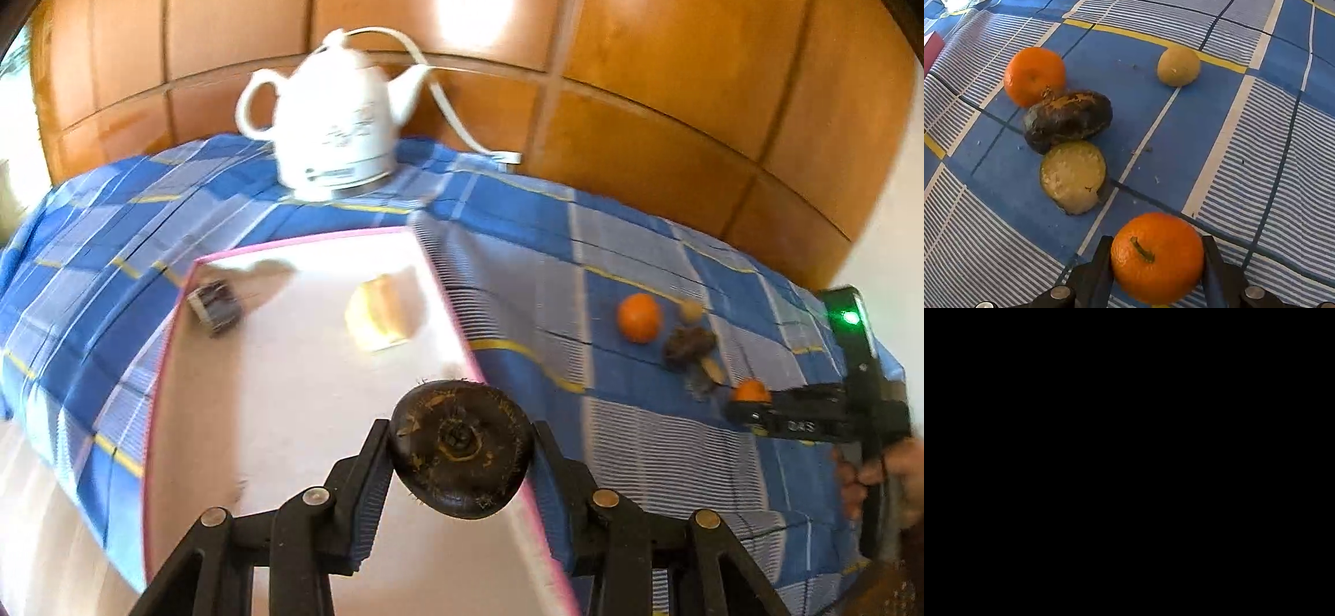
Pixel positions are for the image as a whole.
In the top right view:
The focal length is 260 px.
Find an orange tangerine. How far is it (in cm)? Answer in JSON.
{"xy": [1157, 257], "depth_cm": 9.3}
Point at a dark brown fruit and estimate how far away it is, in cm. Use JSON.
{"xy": [1068, 121], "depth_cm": 11.0}
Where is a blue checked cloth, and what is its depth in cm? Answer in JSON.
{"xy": [1331, 131], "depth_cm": 14.1}
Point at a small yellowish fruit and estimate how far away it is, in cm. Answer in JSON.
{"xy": [1178, 65], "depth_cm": 14.9}
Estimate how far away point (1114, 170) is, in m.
0.141
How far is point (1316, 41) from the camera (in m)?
0.172
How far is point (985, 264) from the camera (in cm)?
12.1
